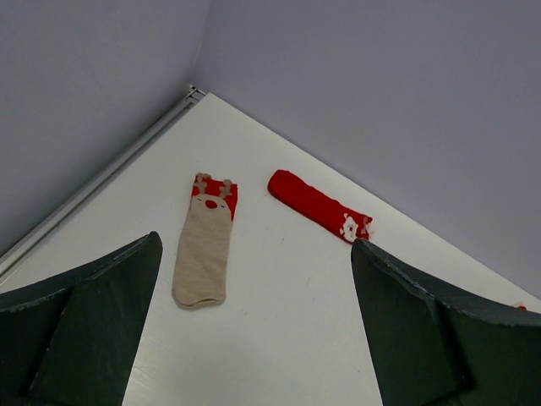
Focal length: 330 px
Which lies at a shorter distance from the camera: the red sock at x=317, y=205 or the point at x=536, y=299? The red sock at x=317, y=205.
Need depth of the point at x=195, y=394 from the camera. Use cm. Roughly 41.9 centimeters.
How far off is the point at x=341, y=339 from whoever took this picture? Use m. Roughly 0.547 meters.
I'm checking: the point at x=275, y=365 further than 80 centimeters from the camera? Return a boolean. False
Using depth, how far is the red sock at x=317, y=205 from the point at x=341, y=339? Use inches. Roughly 10.3 inches.
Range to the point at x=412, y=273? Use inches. Roughly 4.0 inches.
